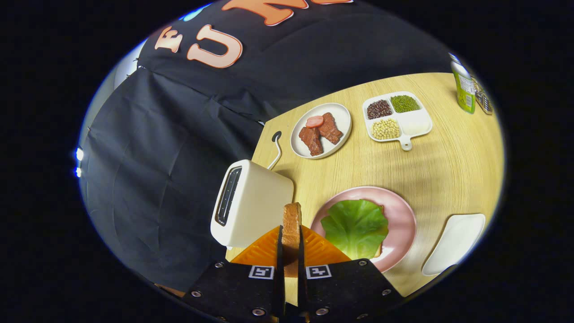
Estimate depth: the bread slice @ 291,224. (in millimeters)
127 mm.
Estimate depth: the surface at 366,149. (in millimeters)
307 mm.
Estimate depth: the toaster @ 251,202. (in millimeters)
281 mm.
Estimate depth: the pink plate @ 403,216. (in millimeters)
178 mm.
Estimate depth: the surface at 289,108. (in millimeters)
828 mm.
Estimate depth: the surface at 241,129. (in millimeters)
945 mm.
